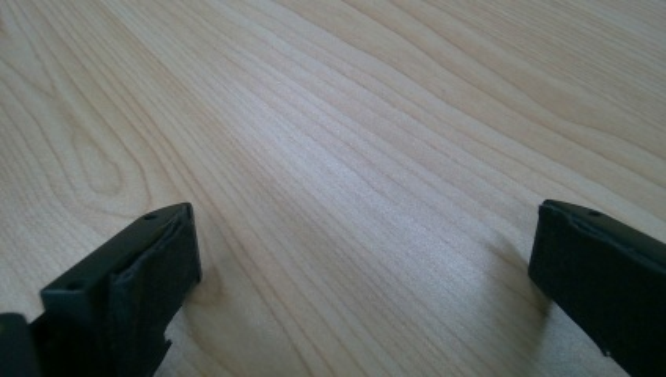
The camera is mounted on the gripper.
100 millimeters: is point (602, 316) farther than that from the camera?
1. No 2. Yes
1
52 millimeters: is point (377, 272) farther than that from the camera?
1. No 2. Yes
2
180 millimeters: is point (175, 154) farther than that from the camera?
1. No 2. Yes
1
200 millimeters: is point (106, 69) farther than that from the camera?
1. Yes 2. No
2
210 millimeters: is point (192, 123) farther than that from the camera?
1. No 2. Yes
1
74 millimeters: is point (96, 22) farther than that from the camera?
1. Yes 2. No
1
